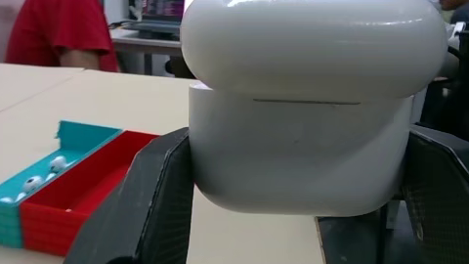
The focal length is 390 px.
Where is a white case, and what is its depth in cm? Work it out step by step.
Location: (312, 109)
Opposite edges: (188, 98), (411, 105)
Apparent size = √((411 − 188)² + (105 − 98)²) = 223 px
Real size ≈ 5.0 cm
Depth = focal length × real size / apparent size = 390 × 5.0 / 223 = 8.7 cm
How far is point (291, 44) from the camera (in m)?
0.071
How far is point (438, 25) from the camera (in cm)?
7.3
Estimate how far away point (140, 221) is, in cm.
6.2
